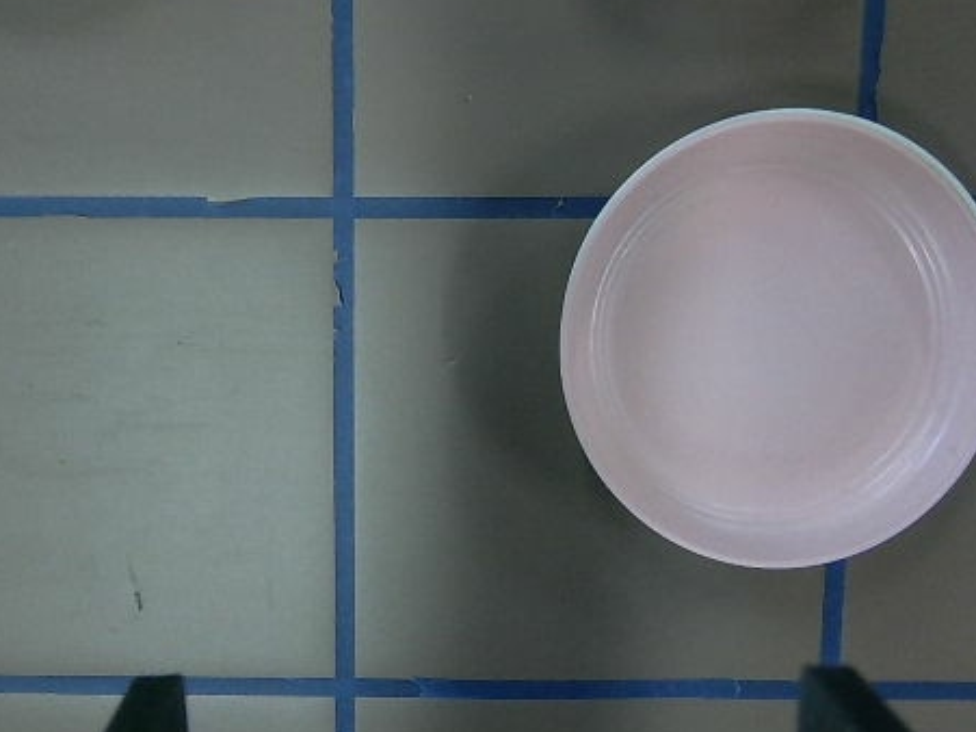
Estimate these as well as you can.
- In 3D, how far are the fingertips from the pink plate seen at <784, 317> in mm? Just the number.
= 358
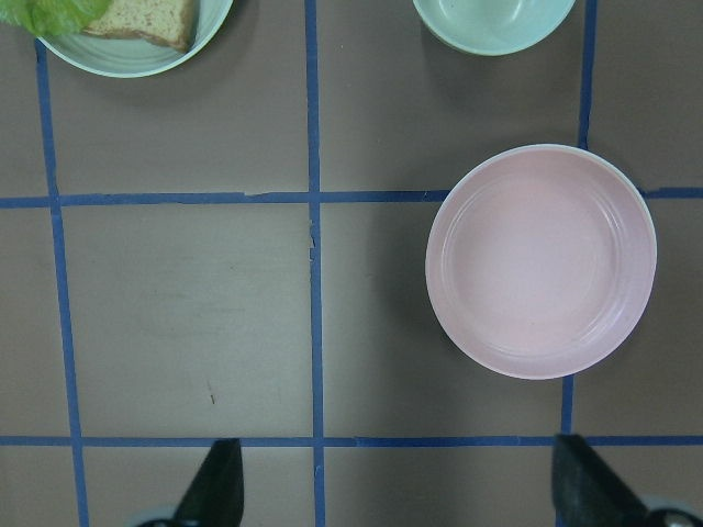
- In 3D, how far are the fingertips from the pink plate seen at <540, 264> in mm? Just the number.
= 353
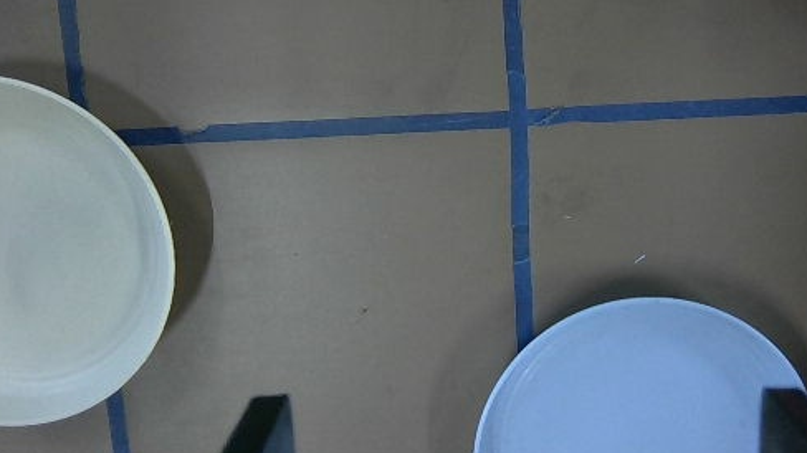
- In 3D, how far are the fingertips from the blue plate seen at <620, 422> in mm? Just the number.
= 333
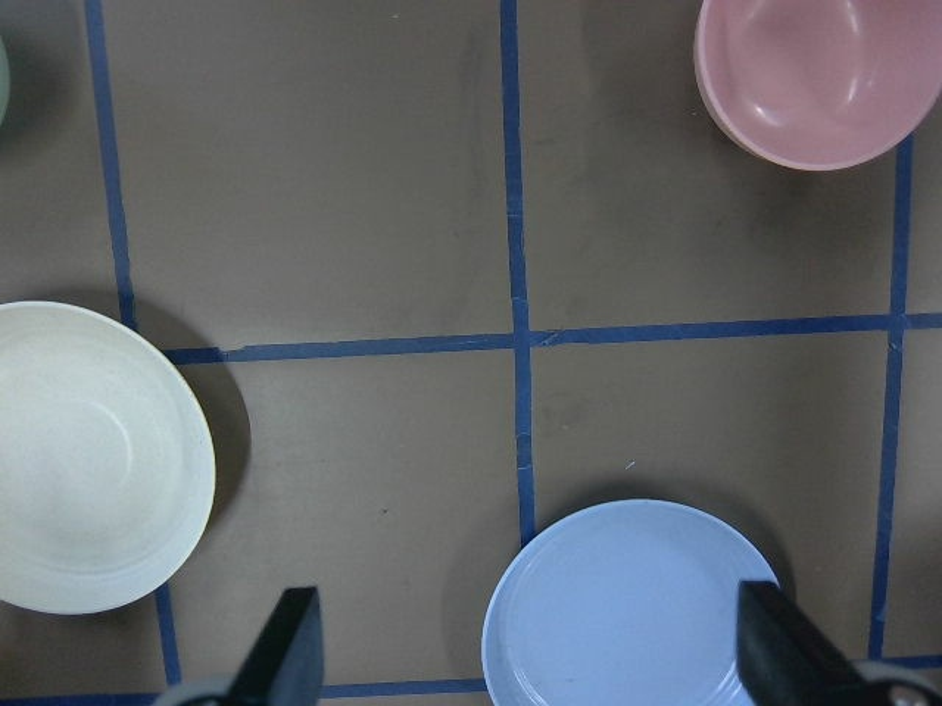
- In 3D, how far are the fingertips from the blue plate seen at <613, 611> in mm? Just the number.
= 333
